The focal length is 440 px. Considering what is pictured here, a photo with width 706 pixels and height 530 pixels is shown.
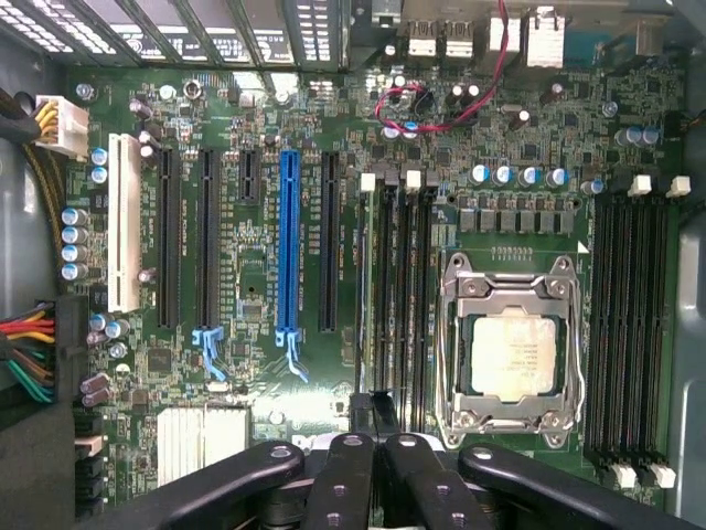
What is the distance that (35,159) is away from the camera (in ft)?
0.665

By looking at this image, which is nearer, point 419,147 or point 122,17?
point 122,17

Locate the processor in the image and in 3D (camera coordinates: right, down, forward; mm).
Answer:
[511, 353], at (82, 43, 223)

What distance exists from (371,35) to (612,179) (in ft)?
0.476

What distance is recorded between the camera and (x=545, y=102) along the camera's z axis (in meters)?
0.223

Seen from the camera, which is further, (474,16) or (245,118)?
(245,118)

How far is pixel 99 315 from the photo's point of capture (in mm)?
216

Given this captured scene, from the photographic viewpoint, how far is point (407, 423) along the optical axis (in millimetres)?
227

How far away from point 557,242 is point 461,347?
75 mm

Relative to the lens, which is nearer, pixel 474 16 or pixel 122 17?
pixel 122 17

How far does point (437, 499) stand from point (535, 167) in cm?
19.2

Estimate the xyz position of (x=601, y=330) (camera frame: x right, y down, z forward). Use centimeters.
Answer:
(13.2, 3.2, 22.7)

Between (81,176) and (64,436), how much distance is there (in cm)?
12.6

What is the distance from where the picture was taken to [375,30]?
20.6 cm

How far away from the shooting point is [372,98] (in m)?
0.222

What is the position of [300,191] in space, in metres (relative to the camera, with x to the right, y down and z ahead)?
(-0.026, -0.040, 0.223)

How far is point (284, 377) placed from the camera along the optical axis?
0.743ft

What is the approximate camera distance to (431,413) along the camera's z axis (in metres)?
0.228
